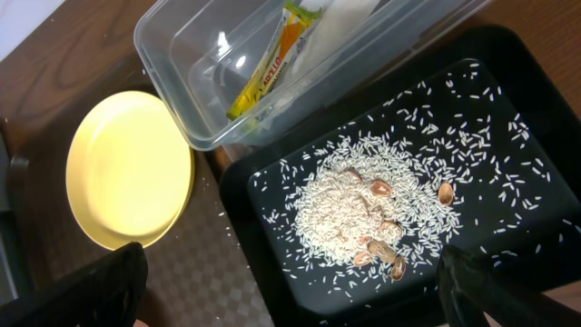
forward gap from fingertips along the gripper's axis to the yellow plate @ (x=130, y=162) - 252 mm
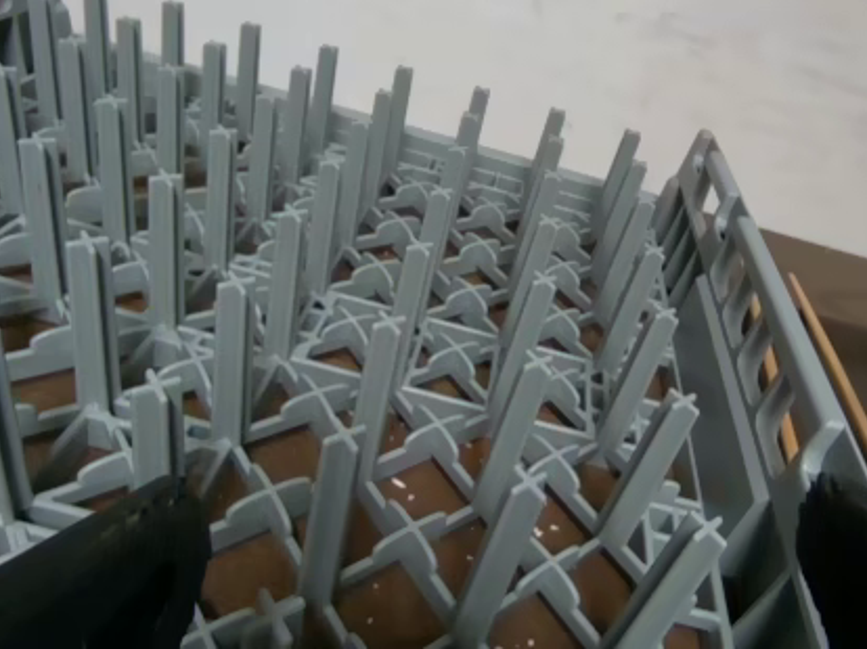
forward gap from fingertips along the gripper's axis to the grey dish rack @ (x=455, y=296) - 262 mm
